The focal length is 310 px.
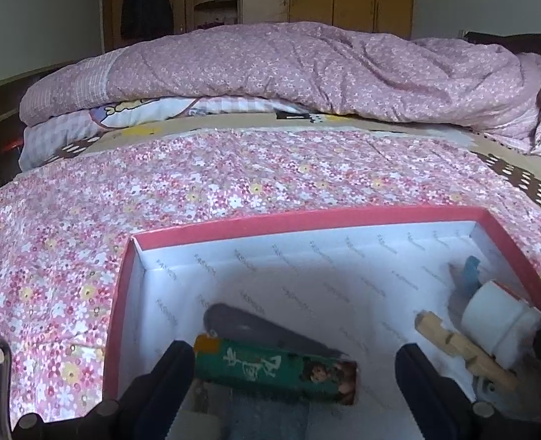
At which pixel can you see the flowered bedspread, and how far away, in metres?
[57, 273], 0.203 metres

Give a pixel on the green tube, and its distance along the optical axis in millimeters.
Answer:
(276,372), 125 millimeters

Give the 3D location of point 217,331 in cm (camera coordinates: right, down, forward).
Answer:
(-2.7, 5.4, 14.0)

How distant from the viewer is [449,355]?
0.152 meters

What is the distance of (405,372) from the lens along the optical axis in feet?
0.300

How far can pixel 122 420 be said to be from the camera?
6.3cm

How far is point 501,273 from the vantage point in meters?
0.199

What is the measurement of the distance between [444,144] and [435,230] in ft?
1.173

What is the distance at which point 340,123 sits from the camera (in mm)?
625

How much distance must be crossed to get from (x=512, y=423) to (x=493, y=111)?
0.765 metres

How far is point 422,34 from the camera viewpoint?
2270mm

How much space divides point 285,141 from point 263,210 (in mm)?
204

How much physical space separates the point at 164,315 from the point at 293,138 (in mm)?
354

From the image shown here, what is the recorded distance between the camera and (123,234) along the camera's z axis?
0.788 feet

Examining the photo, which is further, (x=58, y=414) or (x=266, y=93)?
(x=266, y=93)

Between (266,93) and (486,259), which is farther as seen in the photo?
(266,93)

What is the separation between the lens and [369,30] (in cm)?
242.3

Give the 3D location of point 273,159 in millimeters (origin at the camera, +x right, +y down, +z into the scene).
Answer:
(3, -79, 392)

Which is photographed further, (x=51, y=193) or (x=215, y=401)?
(x=51, y=193)
